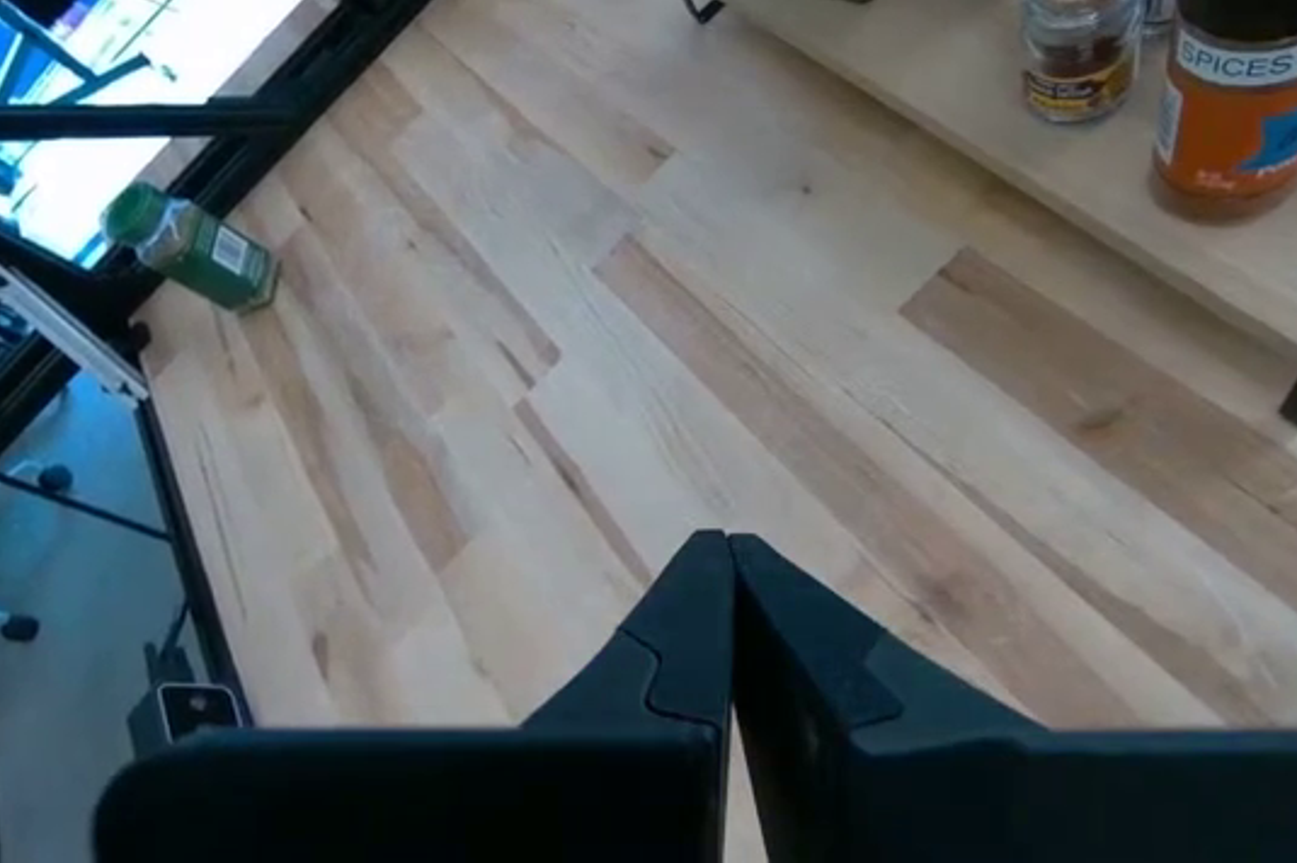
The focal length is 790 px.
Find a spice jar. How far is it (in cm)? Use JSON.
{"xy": [1080, 42], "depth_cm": 27.5}
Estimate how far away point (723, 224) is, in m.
0.428
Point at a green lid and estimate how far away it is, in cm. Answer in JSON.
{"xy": [136, 212], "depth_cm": 51.4}
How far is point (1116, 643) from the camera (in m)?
0.278
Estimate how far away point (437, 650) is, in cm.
40.8
